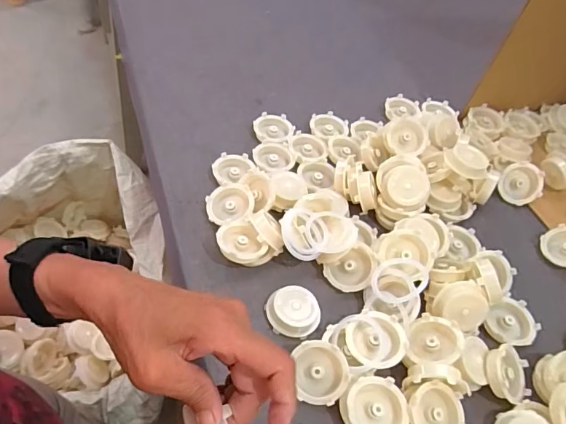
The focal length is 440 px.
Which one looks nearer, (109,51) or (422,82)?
(422,82)

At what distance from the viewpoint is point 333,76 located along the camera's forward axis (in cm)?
87.2

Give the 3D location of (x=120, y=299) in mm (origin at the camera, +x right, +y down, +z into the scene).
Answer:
(-103, 55, 266)

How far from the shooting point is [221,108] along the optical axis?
681mm

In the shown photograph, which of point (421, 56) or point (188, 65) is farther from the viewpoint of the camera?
point (421, 56)

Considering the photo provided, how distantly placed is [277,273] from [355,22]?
675 mm

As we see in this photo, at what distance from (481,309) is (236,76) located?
510 millimetres

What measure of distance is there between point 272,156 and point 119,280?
0.378m

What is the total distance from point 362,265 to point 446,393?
0.156 metres

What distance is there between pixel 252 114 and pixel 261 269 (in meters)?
0.275

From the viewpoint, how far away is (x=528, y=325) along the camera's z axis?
51.9cm

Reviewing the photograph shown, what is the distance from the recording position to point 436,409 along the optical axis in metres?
0.419

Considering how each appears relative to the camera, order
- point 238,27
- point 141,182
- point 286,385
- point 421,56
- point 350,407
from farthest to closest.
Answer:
1. point 421,56
2. point 238,27
3. point 141,182
4. point 350,407
5. point 286,385

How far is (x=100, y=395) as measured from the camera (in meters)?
0.624

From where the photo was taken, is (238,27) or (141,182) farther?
(238,27)

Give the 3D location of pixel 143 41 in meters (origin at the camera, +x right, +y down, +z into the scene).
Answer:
(-0.250, -0.301, 0.780)

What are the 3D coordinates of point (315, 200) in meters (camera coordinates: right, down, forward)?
(0.036, -0.012, 0.529)

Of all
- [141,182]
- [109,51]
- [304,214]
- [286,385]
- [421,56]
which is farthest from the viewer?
[109,51]

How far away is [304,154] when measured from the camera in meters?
0.644

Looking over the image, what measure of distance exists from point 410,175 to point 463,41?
0.538 metres

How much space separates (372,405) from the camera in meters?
0.412

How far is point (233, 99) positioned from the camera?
27.71 inches

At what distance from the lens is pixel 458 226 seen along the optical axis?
1.953 ft
